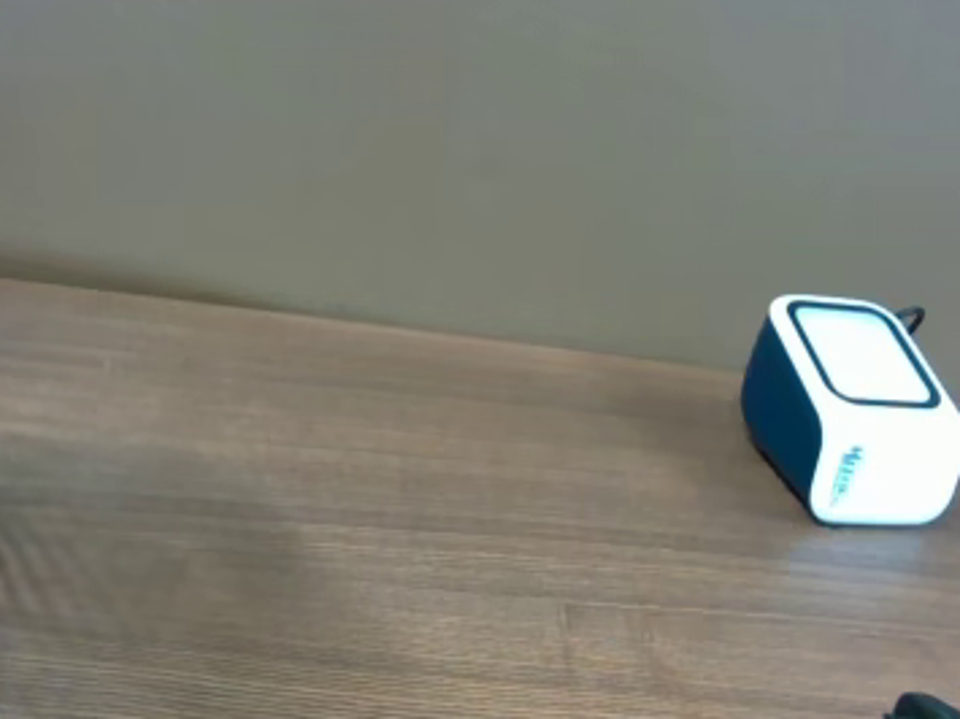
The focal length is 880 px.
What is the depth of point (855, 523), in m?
0.476
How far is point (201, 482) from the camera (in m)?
0.430
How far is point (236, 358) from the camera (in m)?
0.549
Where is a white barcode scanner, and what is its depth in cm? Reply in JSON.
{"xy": [855, 423], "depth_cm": 45.6}
